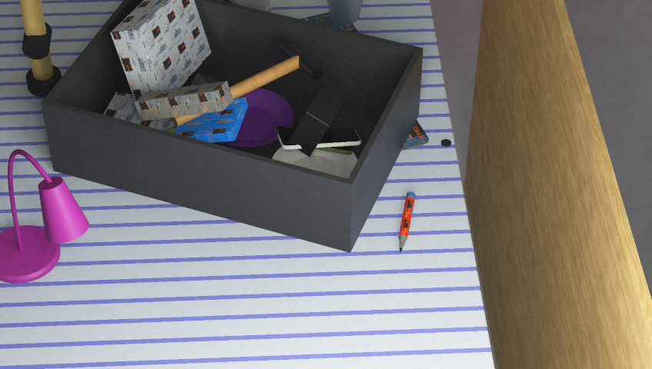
Report the depth value at the box at (161, 44). Tell me briefly. Answer: The depth is 8.5 ft.
Distance of the marker at (406, 219) from the lens? Tell me briefly. Answer: 8.2 ft, roughly.
Please determine whether the surface at (269, 166) is closer to the camera than the surface at (429, 13). Yes or no? Answer: Yes
What is the distance between the camera and the surface at (367, 42)? Tell me briefly. Answer: Somewhere near 8.6 ft.
depth of the surface at (79, 134)
Tell me briefly. Answer: I'd estimate 8.2 ft.
Give me the depth of the surface at (620, 266). Tell me briefly. Answer: Depth: 7.2 ft.
I need to know: is the surface at (251, 222) over 19 ft from the camera? Yes or no? Answer: No
What distance separates the surface at (17, 134) from the camera? Tell me briefly. Answer: The camera is 8.8 ft from the surface at (17, 134).
